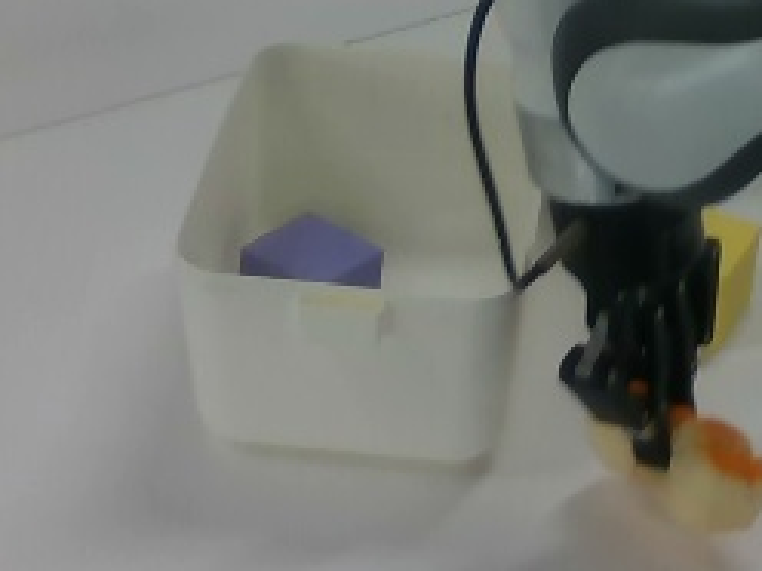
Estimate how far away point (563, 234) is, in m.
0.912
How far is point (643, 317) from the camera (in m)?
0.936
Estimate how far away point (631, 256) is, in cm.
89.8
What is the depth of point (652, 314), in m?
0.932
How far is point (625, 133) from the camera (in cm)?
72.7
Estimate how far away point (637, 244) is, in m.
0.896
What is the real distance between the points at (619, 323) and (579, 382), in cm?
3.4
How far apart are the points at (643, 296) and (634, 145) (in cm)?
22.0
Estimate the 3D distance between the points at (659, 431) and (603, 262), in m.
0.119
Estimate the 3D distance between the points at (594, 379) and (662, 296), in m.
0.064
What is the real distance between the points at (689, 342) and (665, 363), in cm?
2.8
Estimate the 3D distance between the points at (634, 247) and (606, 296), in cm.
3.3
